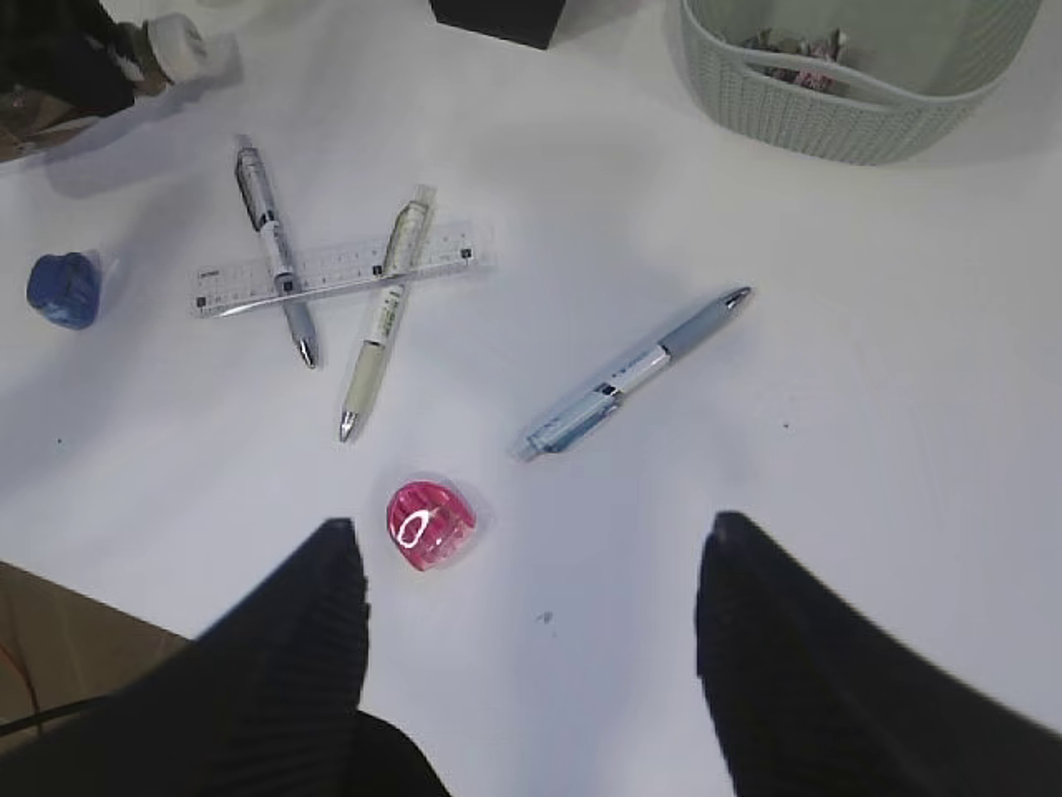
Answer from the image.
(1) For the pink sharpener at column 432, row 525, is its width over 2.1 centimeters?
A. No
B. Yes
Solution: B. Yes
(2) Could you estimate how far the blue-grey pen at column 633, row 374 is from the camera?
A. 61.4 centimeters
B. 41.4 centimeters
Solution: B. 41.4 centimeters
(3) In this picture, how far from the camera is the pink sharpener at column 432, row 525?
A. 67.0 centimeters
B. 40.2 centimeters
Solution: B. 40.2 centimeters
